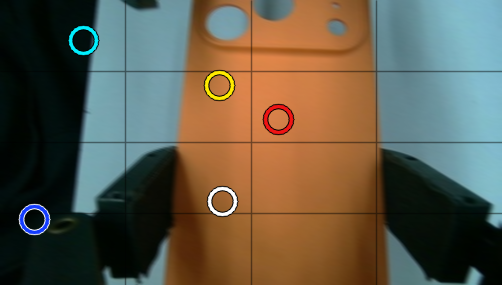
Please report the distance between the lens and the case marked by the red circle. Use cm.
The case marked by the red circle sits about 8.3 cm away.
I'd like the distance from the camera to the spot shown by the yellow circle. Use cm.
It's about 8.6 cm away.
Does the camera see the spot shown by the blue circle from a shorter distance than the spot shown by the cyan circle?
yes
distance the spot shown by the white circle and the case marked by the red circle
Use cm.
Estimated: 3.1 cm.
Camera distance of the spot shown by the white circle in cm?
The camera is 7.8 cm from the spot shown by the white circle.
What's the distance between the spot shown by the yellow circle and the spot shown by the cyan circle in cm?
Close to 27.3 cm.
